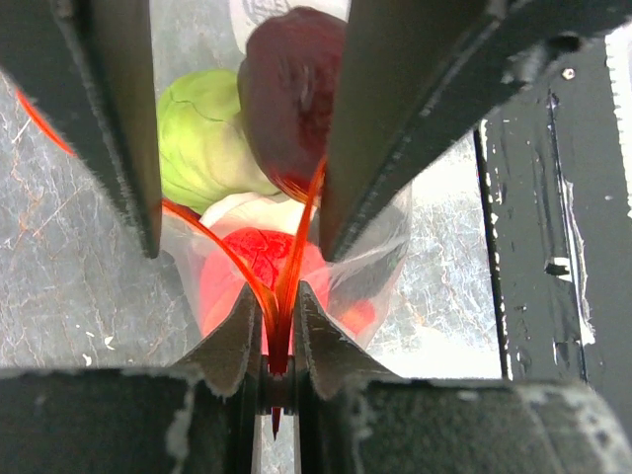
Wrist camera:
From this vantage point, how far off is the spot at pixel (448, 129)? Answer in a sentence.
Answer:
The spot at pixel (448, 129) sits about 75 mm away.
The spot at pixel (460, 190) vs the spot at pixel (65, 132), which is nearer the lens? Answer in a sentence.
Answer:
The spot at pixel (65, 132) is closer.
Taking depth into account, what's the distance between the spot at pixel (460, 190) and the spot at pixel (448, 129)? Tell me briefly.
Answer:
Approximately 315 mm.
